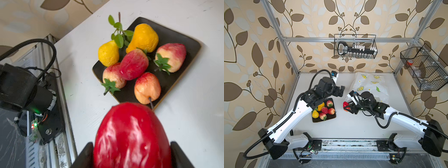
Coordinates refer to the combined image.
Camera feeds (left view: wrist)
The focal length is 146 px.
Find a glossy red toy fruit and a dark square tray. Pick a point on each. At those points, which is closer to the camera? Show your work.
Glossy red toy fruit: at (133, 143), depth ~ 7.5 cm
Dark square tray: at (166, 33), depth ~ 35.8 cm
Comparison: 7.5 < 35.8
Answer: glossy red toy fruit
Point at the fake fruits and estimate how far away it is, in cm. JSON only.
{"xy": [135, 60], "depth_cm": 30.4}
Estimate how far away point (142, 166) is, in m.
0.070
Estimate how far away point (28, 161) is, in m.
0.351
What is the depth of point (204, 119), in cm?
25.8
